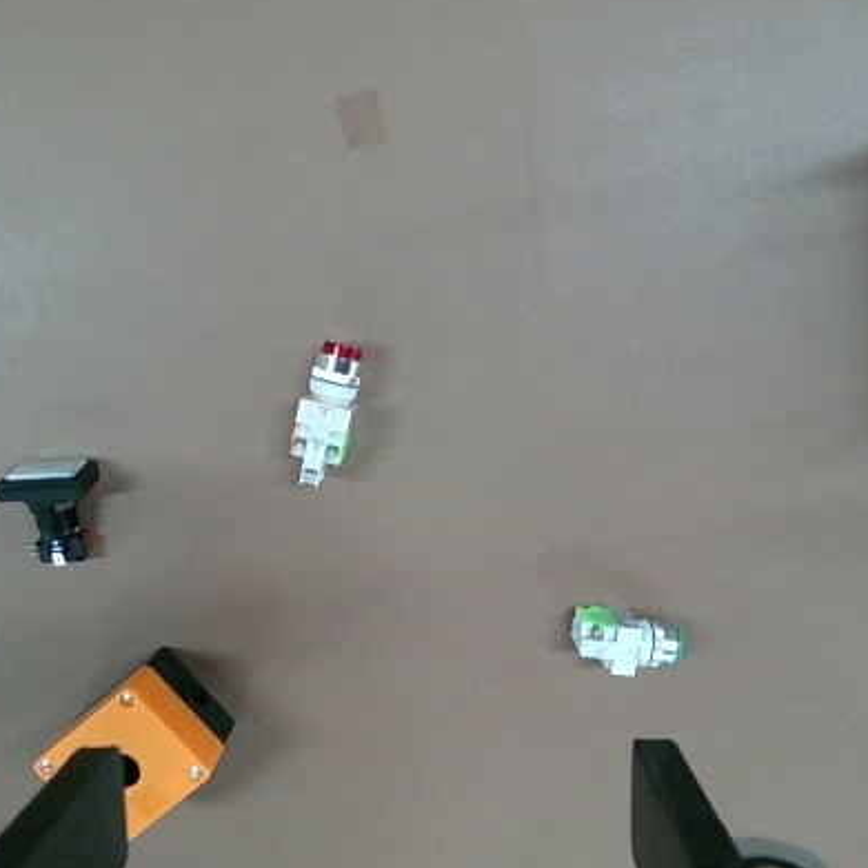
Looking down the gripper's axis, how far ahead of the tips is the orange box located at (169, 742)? 12.2 inches
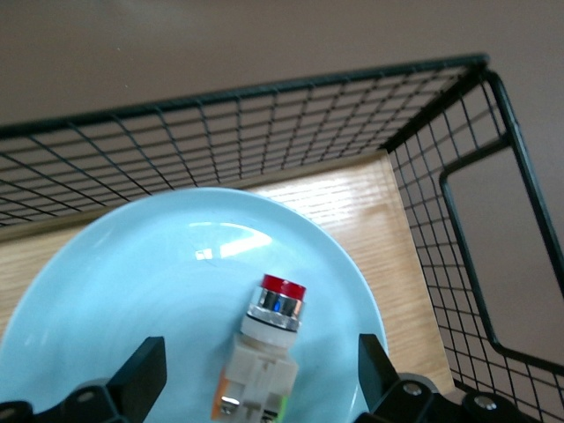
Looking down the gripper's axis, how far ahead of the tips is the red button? 0.6 inches
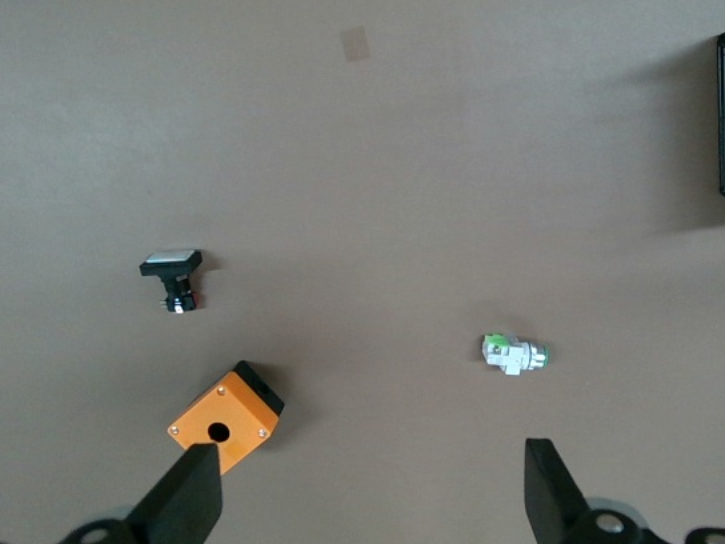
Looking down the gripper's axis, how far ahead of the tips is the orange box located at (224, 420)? 12.7 inches
